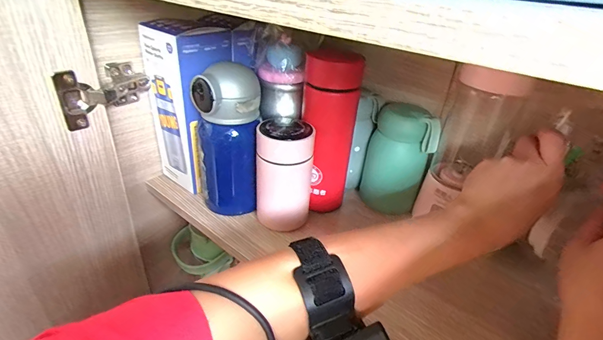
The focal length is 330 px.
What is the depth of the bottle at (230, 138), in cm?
39.7
